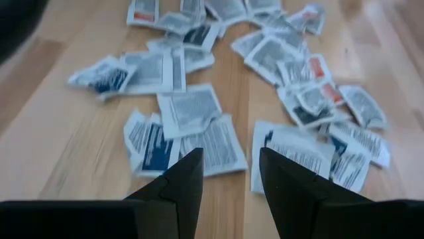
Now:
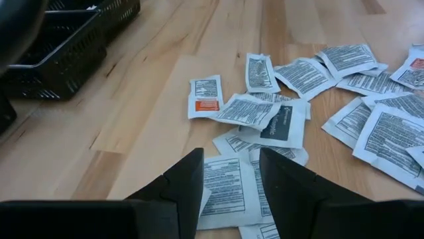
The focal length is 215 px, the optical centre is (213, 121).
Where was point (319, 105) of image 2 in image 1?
[233, 31]
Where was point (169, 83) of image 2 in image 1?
out of view
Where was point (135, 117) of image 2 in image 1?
[76, 16]
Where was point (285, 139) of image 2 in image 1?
[200, 46]
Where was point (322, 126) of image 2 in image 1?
[230, 44]
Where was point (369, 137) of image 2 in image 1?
[257, 52]
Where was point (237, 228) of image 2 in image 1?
[155, 95]
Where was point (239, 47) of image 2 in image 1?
out of view
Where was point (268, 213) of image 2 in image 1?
[178, 88]
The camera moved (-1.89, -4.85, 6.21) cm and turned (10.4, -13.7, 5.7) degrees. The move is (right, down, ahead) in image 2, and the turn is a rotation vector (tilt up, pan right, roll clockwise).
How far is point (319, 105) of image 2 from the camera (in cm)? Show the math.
Match in image 1: (233, 31)
Lens distortion: small
With the camera's turn undone = (233, 31) rotated by (-10.4, 13.7, -5.7) degrees = (277, 67)
Disparity in x = 277 - 319 = -42 px
Pixels from centre = 277 - 213 = 64 px
Depth = (focal length * move right - pixels from centre * move ahead) / disparity = (215 * (-1.89) - 64 * 6.21) / (-42) = (-406.35 - 397.44) / (-42) = -803.79 / (-42) = 19.1 cm
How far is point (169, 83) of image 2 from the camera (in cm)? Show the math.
Match in image 1: out of view, so can't triangulate
Depth by eye ~ 23.1 cm
